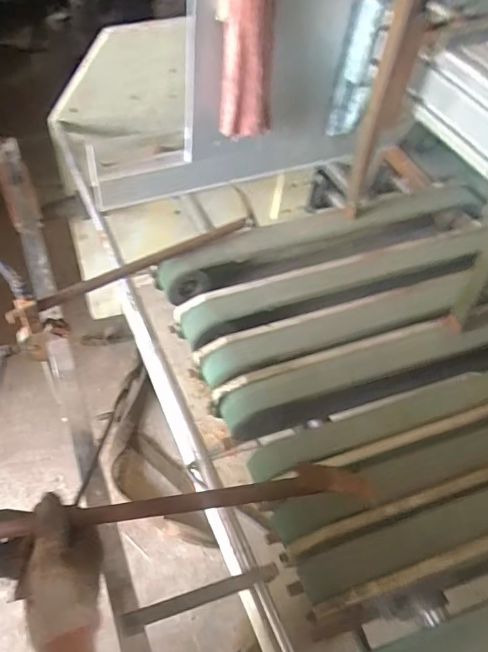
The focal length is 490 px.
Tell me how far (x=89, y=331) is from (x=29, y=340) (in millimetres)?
1185

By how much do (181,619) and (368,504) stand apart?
95.2 cm

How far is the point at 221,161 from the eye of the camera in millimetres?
891

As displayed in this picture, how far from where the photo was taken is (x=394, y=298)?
76.1 cm

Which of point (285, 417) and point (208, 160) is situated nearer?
point (285, 417)

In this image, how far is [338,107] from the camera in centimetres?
92.2

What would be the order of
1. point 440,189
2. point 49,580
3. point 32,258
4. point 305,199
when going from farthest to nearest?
point 305,199, point 440,189, point 32,258, point 49,580

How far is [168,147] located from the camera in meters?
0.847

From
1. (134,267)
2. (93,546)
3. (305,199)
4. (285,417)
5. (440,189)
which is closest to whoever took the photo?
(93,546)

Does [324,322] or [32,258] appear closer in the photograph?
[324,322]

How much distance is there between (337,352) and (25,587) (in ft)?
1.580

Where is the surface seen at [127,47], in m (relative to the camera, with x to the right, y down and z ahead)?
(-0.237, -0.519, 1.074)

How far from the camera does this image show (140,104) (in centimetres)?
117.9

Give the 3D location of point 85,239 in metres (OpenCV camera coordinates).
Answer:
(-0.426, -0.215, 1.326)

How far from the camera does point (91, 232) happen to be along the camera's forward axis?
1306 mm

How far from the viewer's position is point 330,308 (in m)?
0.740

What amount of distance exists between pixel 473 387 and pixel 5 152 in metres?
0.957

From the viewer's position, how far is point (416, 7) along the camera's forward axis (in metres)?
0.679

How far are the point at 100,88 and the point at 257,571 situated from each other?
102.9cm

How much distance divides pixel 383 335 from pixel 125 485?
1087 millimetres

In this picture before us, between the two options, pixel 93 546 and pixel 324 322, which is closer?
pixel 93 546

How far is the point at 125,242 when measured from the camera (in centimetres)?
138.2

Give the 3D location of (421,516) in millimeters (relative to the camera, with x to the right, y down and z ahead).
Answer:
(194, 211, 528)
